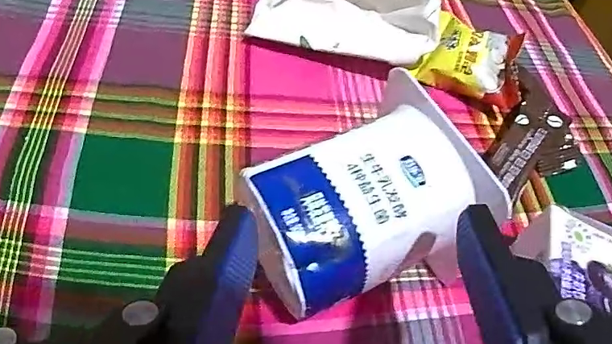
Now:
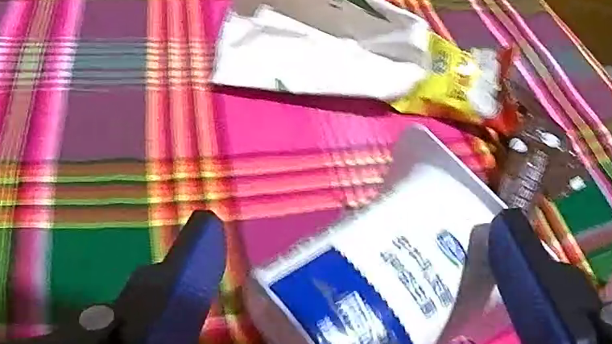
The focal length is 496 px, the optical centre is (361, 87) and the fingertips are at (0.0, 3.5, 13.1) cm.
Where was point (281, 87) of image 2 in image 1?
[304, 44]
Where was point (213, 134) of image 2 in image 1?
[241, 76]
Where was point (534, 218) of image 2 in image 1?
[521, 188]
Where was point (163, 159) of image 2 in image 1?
[194, 91]
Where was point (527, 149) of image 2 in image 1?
[528, 124]
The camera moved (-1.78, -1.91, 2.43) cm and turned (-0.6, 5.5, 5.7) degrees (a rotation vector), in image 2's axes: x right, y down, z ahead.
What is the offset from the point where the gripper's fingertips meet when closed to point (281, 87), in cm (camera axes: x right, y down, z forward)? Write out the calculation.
Match in image 1: (304, 44)
Lens distortion: small
With the camera's turn undone = (304, 44) rotated by (0.6, -5.5, -5.7) degrees = (251, 46)
Disparity in y = 46 - 87 = -41 px
Pixels from centre = 46 - 87 = -41 px
Depth = (focal length * move down - pixels from centre * move ahead) / disparity = (496 * (-1.91) - (-41) * 2.43) / (-41) = (-947.36 - (-99.63)) / (-41) = -847.73 / (-41) = 20.7 cm
Right of the camera = (x - centre x) * depth / focal length = (281 - 361) * 20.7 / 496 = -3.3 cm
Down from the camera = (y - centre y) * depth / focal length = (87 - 87) * 20.7 / 496 = 0.0 cm
Offset = (right, down, depth) - fingertips = (-3.3, 0.0, 20.7) - (0.0, 3.5, 13.1) = (-3.3, -3.5, 7.6) cm
Between the fingers? no
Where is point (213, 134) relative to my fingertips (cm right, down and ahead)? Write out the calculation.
Match in image 1: (241, 76)
Lens distortion: small
With the camera's turn undone = (241, 76) rotated by (0.6, -5.5, -5.7) degrees = (189, 85)
Disparity in y = 85 - 134 = -49 px
Pixels from centre = 85 - 87 = -2 px
Depth = (focal length * move down - pixels from centre * move ahead) / disparity = (496 * (-1.91) - (-2) * 2.43) / (-49) = (-947.36 - (-4.86)) / (-49) = -942.5 / (-49) = 19.2 cm
Right of the camera: about -5.9 cm
Down from the camera: about 1.9 cm
Offset = (right, down, depth) - fingertips = (-5.9, 1.9, 19.2) - (0.0, 3.5, 13.1) = (-5.9, -1.6, 6.1) cm
Between the fingers? no
